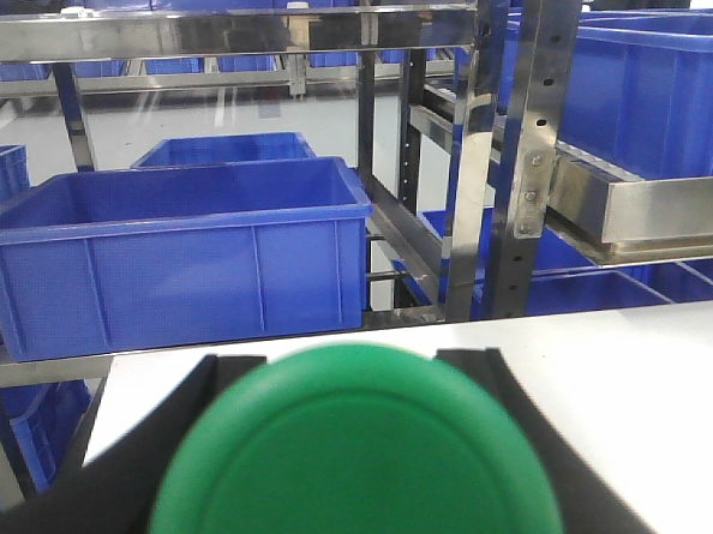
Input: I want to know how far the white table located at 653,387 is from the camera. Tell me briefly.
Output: Along the camera's viewing axis, the white table located at 653,387 is 0.630 metres out.
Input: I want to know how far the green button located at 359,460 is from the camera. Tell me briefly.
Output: Along the camera's viewing axis, the green button located at 359,460 is 0.081 metres out.
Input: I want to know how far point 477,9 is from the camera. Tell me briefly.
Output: Along the camera's viewing axis, point 477,9 is 0.611 metres out.
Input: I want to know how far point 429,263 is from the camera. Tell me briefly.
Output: Along the camera's viewing axis, point 429,263 is 1.005 metres out.
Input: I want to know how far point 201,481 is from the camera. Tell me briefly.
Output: Along the camera's viewing axis, point 201,481 is 0.077 metres out.
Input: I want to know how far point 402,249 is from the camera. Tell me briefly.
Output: Along the camera's viewing axis, point 402,249 is 1.102 metres out.
